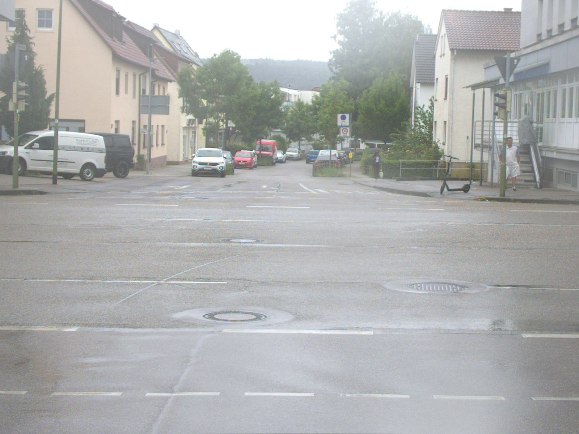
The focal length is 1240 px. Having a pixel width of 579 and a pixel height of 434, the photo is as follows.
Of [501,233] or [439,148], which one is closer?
[501,233]

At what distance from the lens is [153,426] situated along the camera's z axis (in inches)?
322

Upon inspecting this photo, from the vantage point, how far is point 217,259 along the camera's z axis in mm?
18484

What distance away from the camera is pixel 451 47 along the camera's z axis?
79350 mm

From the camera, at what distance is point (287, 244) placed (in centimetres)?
2081

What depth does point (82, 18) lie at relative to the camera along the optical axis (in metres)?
65.6

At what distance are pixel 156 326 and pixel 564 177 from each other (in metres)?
32.5

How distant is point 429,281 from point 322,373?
6.11 meters

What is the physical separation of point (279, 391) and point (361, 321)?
4.09 meters

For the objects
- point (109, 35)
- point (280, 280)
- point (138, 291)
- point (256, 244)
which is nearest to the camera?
point (138, 291)

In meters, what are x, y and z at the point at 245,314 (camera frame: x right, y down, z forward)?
(-0.49, 1.08, 13.85)

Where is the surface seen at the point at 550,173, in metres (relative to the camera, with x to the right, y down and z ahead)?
(9.10, -1.52, 43.14)

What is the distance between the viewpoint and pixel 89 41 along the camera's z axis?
2585 inches

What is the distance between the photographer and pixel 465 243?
69.3 ft

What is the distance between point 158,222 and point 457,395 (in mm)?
15367

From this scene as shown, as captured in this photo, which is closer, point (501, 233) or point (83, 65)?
point (501, 233)

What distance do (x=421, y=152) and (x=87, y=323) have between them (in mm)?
65854

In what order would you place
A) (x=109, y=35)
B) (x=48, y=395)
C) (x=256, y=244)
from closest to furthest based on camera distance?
(x=48, y=395) < (x=256, y=244) < (x=109, y=35)

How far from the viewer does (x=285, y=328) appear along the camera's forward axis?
1296 centimetres

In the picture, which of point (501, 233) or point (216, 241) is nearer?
point (216, 241)

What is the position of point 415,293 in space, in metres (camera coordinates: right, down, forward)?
(1.54, 0.94, 15.15)

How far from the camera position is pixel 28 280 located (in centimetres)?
1614

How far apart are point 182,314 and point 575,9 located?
31641 millimetres
